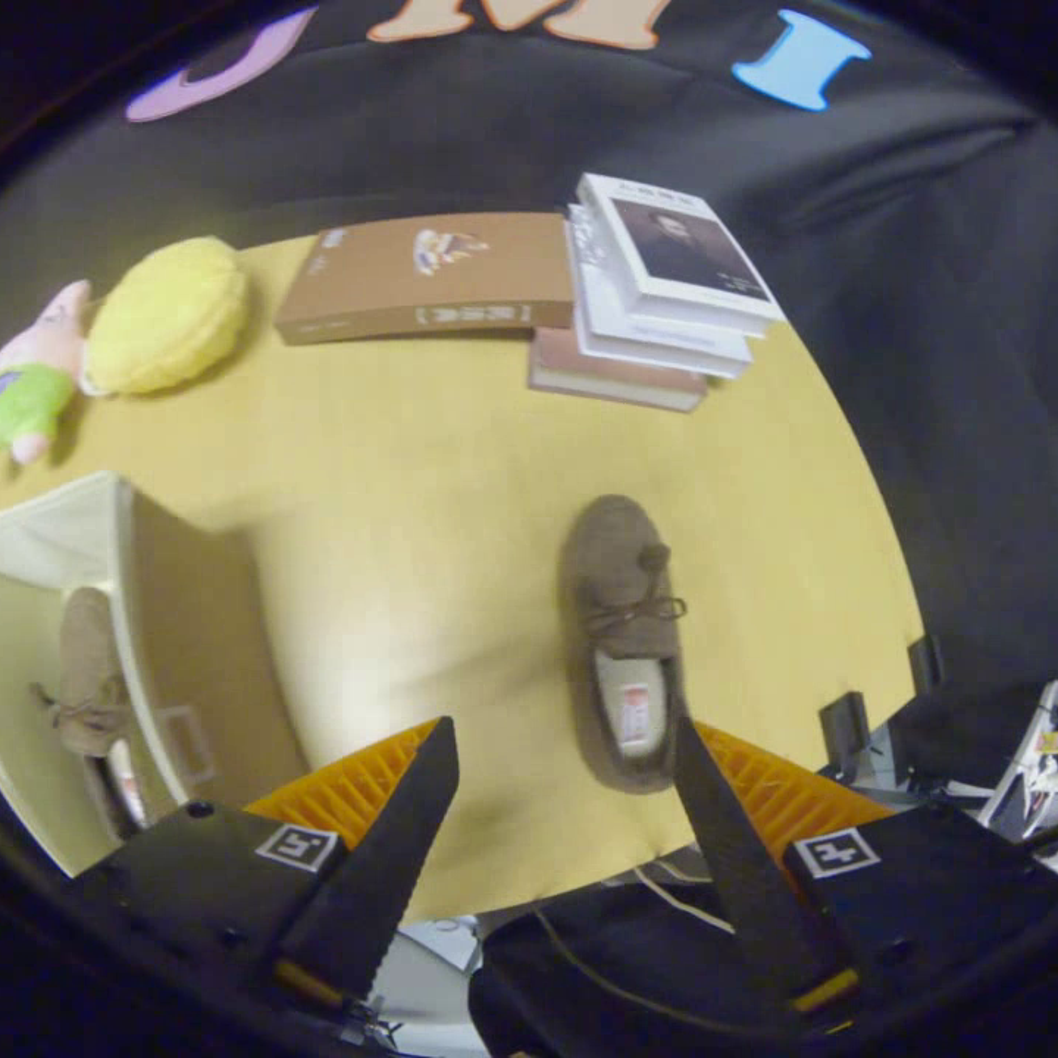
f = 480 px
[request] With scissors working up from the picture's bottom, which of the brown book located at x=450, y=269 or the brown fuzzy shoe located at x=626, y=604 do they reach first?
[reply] the brown fuzzy shoe
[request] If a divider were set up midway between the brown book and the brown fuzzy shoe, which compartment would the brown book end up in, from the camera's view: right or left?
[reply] left
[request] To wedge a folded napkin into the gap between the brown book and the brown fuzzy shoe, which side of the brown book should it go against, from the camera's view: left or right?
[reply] right
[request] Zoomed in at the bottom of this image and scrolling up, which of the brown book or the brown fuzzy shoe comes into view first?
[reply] the brown fuzzy shoe
